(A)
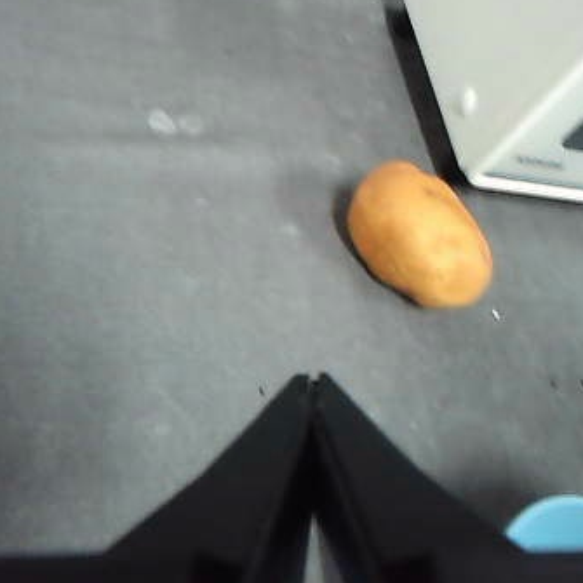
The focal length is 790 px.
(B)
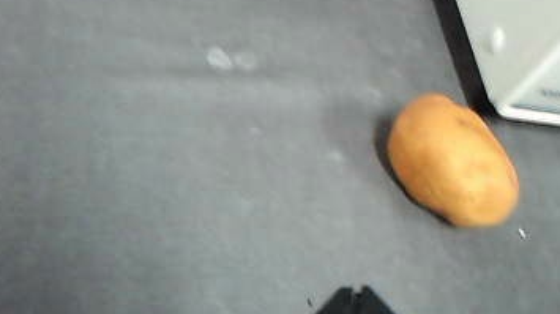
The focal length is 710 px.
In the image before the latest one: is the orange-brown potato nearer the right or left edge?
right
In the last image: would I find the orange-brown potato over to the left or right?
right
